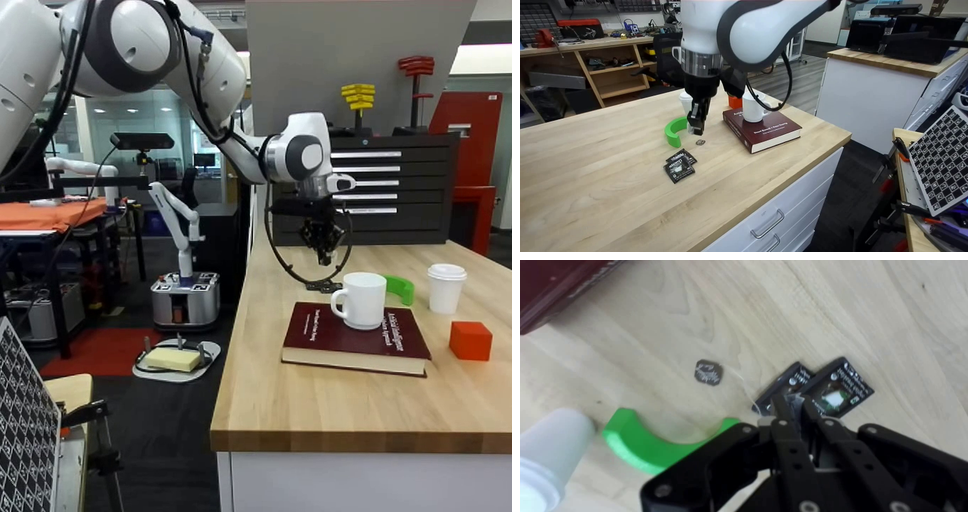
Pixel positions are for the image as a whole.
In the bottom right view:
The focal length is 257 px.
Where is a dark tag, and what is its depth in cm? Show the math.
Location: (709, 373)
Edge pixels: (695, 368), (721, 376)
Size in the image = sqrt((721 - 695)^2 + (376 - 368)^2) = 27 px
True size ≈ 2.9 cm
Distance = focal length * true size / size in the image = 257 * 2.9 / 27 = 27.6 cm
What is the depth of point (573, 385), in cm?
28.5
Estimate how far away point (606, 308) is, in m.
0.23
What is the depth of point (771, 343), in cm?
24.9
